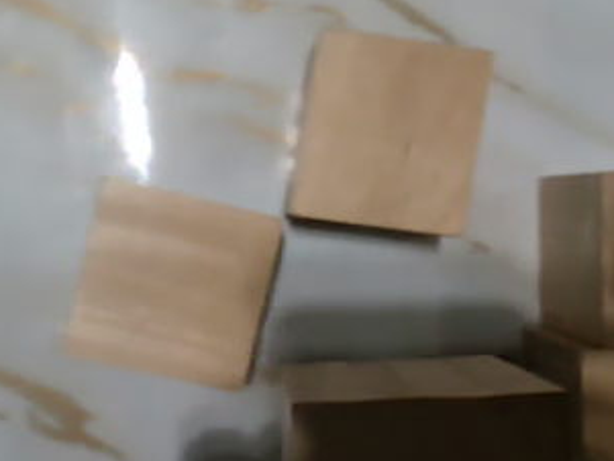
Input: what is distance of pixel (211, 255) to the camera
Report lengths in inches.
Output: I'd estimate 11.6 in.
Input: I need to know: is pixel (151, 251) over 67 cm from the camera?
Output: no
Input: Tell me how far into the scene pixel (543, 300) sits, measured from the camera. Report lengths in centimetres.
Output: Approximately 36.5 cm.
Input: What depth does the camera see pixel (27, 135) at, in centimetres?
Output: The depth is 34.3 cm.
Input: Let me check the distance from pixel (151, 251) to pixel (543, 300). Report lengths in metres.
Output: Roughly 0.161 m in a straight line.
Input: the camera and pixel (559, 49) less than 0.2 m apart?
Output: no
